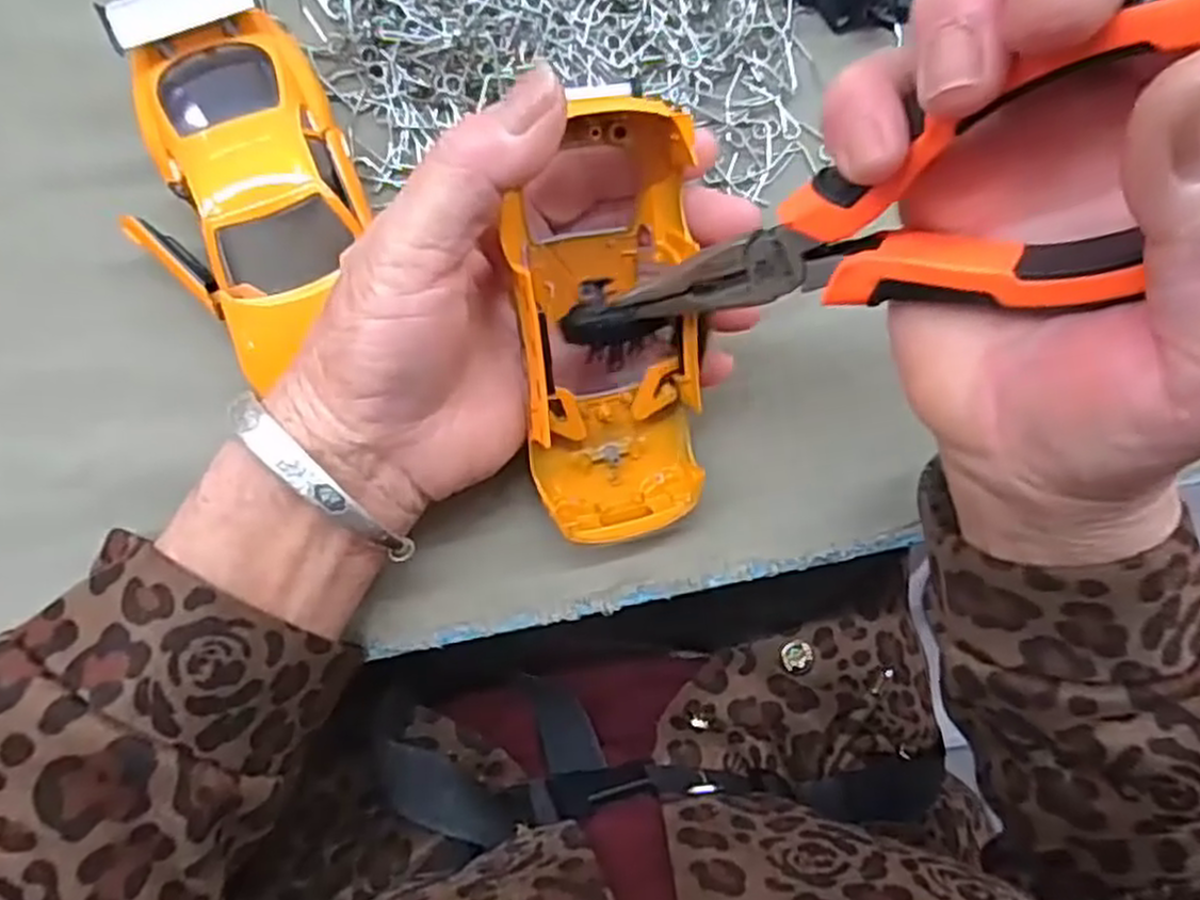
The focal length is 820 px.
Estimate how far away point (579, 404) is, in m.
0.240
